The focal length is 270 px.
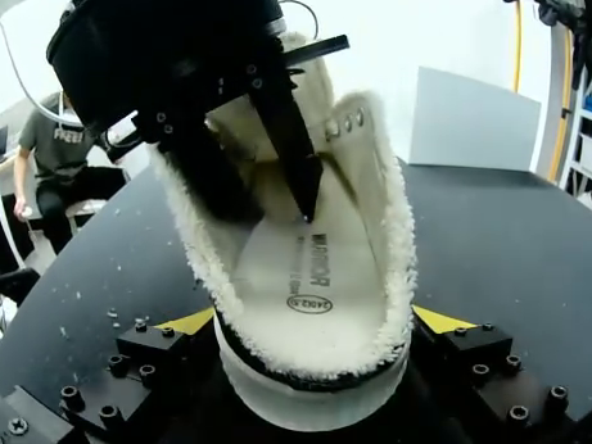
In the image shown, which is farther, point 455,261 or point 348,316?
point 455,261

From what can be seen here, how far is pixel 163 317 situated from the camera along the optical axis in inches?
4.98

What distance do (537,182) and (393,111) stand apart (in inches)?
11.11

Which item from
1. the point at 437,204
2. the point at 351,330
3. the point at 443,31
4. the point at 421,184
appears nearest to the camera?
the point at 351,330

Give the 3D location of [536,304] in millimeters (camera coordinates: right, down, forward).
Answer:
(152, 55, 117)

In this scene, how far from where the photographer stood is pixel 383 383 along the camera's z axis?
6.8 cm

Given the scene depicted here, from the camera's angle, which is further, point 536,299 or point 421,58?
point 421,58

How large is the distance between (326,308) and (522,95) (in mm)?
483

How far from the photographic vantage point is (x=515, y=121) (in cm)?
32.3

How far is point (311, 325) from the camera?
87mm

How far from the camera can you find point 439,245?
0.182 metres

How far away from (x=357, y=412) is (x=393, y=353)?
25 mm

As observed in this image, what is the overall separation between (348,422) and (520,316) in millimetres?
124

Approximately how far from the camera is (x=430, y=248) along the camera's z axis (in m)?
0.180

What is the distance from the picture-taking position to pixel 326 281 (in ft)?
0.371

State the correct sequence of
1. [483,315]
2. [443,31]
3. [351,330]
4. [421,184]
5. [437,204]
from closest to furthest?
[351,330] → [483,315] → [437,204] → [421,184] → [443,31]

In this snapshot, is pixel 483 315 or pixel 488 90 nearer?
pixel 483 315

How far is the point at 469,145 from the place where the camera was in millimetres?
345

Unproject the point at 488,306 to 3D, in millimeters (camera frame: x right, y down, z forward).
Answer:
(112, 51, 125)

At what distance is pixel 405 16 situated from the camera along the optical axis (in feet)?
3.758

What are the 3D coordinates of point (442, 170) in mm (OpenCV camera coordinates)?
(205, -73, 339)

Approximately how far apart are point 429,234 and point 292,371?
0.172 meters

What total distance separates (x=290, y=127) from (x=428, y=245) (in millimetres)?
130
